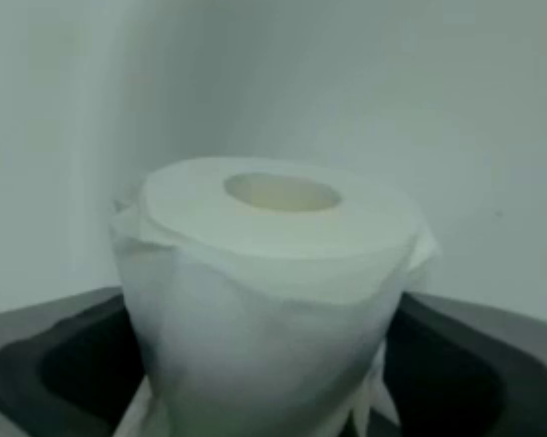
I need to know: is the surface at (206, 98) nearer the camera than the surface at (312, 14) is? True or false? false
I need to know: is the surface at (482, 288) nearer the camera than the surface at (296, 0) is? True or false? true
I need to know: is the surface at (176, 94) nearer the camera than the surface at (92, 224) is? True or false? true
What's the camera's distance to the surface at (444, 182)? Round it. Reply in plain English. Roughly 10 cm from the viewpoint.
Give me the direct distance from the surface at (444, 182) to the surface at (312, 14). Round it. Reply in plain English. Estimated: 10 cm.
